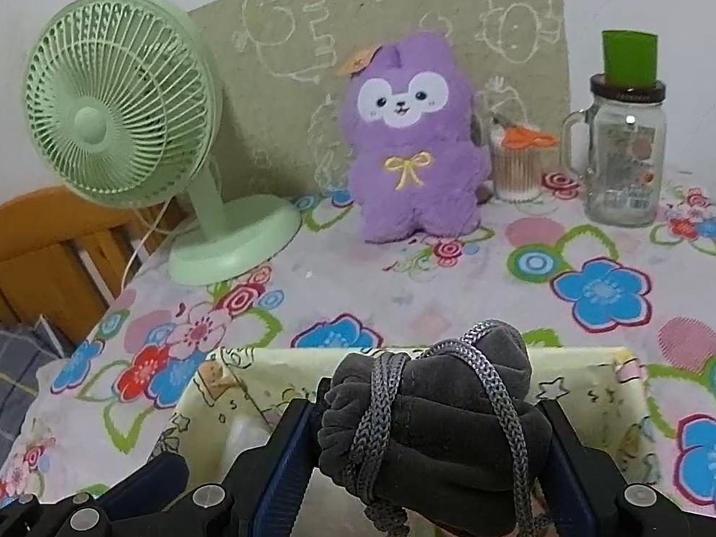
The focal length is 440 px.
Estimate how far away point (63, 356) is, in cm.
71.7
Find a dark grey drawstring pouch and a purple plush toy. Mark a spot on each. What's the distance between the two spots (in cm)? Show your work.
Dark grey drawstring pouch: at (441, 434), depth ≈ 9.7 cm
Purple plush toy: at (405, 120), depth ≈ 39.3 cm
Gap across the image ≈ 19.7 cm
Depth gap = 39.3 − 9.7 = 29.6 cm
Straight-line distance = √(gap across the image² + depth gap²) = √(19.7² + 29.6²) = 35.6 cm
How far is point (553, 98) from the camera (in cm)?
46.2
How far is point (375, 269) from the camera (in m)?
0.406
